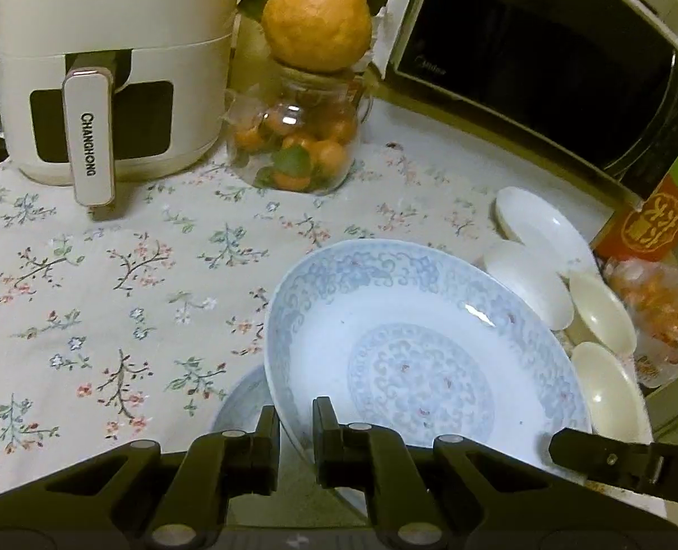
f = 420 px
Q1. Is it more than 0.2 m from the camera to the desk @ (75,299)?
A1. yes

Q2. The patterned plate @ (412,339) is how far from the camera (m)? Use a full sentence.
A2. From the viewpoint of this photo, the patterned plate @ (412,339) is 0.205 m away.

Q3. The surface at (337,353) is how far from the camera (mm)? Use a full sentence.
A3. In camera coordinates, the surface at (337,353) has a depth of 185 mm.

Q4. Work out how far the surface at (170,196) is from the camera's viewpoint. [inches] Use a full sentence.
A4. Measured from the camera, the surface at (170,196) is 12.9 in away.

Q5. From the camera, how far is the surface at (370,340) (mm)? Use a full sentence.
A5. The surface at (370,340) is at a depth of 196 mm.

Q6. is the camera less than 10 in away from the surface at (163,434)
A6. yes

